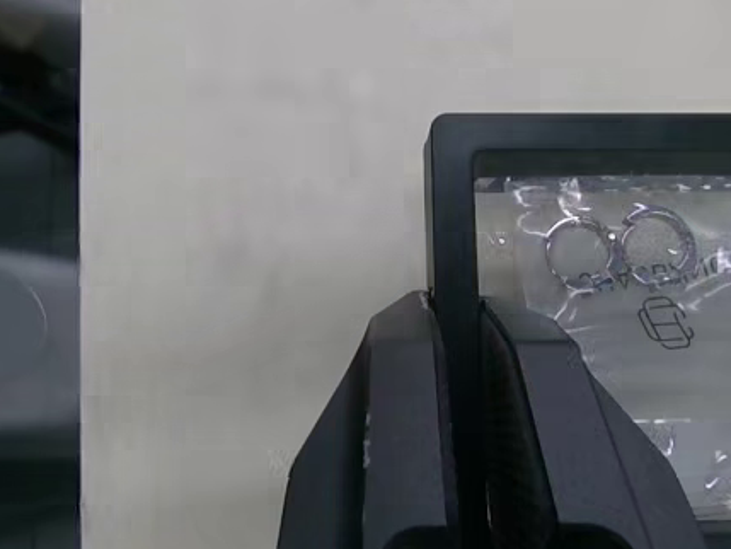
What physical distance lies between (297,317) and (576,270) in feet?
0.195

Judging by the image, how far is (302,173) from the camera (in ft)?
0.488

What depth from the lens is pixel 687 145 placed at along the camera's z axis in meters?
0.097

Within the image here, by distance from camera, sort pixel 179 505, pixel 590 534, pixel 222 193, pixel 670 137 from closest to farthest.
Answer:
1. pixel 590 534
2. pixel 670 137
3. pixel 179 505
4. pixel 222 193

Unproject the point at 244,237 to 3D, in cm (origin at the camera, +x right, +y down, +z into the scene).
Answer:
(-2.6, -0.8, 14.5)

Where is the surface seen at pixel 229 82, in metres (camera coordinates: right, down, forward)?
(-0.032, -0.045, 0.158)

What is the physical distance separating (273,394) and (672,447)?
74 millimetres

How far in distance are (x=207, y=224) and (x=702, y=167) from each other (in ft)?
0.325

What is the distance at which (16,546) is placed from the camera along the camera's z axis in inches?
33.03

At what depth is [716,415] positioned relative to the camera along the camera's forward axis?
0.096 m

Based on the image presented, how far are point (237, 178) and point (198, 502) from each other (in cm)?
6.8

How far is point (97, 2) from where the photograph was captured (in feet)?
0.554

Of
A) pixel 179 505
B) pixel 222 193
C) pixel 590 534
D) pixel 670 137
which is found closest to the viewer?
pixel 590 534

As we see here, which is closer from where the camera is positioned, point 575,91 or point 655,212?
point 655,212

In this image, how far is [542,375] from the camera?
2.78 inches

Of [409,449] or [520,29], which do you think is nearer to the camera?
[409,449]

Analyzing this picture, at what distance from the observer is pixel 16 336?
0.966ft

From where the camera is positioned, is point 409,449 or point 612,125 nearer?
point 409,449

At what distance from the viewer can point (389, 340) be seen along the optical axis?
0.081 m

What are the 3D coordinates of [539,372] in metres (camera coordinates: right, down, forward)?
(0.019, 0.011, 0.071)

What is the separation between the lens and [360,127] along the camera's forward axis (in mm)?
151

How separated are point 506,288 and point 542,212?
0.014 meters
